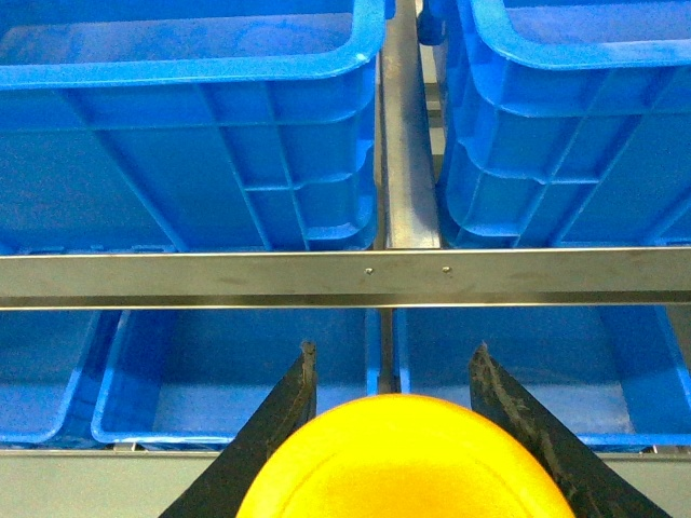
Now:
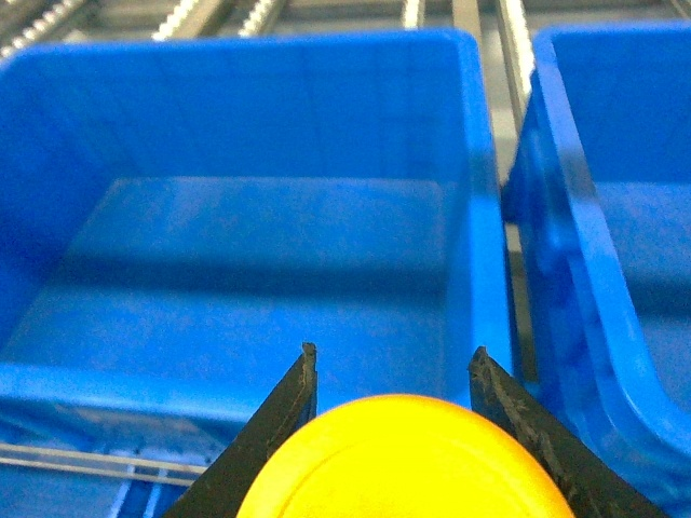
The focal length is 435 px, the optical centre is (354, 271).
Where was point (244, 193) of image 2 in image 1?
[158, 36]
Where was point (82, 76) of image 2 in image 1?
out of view
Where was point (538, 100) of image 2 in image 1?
out of view
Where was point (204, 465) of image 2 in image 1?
[133, 256]
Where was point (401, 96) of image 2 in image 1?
out of view
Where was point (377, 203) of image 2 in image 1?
[296, 36]
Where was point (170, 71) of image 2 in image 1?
out of view
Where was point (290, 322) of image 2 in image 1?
hidden
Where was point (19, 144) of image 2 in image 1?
out of view
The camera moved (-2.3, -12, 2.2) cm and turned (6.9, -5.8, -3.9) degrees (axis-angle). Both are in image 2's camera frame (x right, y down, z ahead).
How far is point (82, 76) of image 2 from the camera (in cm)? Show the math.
Match in image 1: out of view, so can't triangulate
Depth by eye ~ 41.2 cm
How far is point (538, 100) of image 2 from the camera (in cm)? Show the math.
Match in image 1: out of view, so can't triangulate
Depth by eye ~ 29.9 cm
